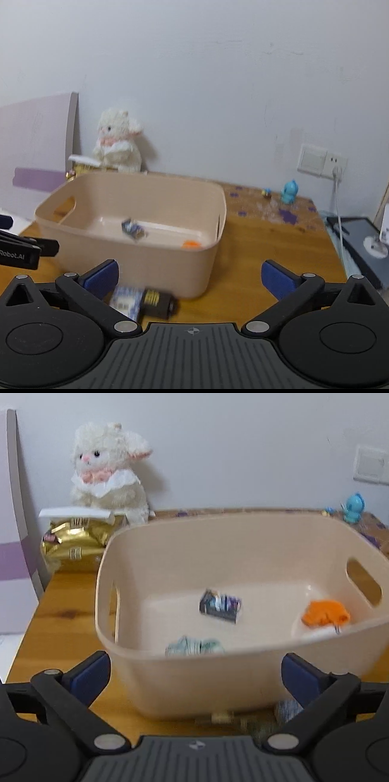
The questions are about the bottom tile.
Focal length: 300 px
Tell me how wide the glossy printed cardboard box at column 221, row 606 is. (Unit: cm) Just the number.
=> 3.1
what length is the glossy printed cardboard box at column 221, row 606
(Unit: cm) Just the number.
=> 5.1
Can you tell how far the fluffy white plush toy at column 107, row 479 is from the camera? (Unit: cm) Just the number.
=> 48.9
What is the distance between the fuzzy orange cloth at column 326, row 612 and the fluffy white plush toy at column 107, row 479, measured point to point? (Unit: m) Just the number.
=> 0.418
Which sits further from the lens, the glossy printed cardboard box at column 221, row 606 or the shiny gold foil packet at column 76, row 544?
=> shiny gold foil packet
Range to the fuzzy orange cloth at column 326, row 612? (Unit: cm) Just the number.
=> 35.1
